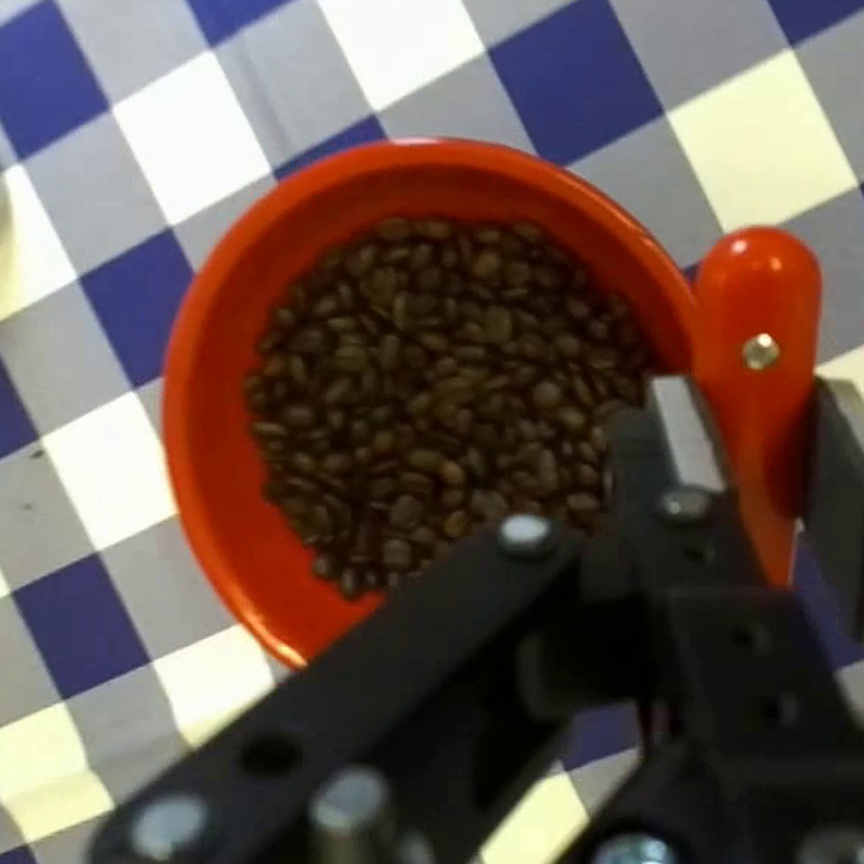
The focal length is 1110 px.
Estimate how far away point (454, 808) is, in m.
0.10
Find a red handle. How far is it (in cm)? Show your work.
Pixel: (758, 283)
Edges: (707, 401), (806, 408)
Size in pixels = sqrt((806 - 707)^2 + (408 - 401)^2) = 99 px
Real size ≈ 1.4 cm
Distance = focal length * real size / size in pixels = 1110 * 1.4 / 99 = 15.7 cm
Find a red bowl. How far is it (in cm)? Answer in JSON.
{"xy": [466, 181], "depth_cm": 31.8}
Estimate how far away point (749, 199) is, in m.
0.34
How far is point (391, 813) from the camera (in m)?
0.09
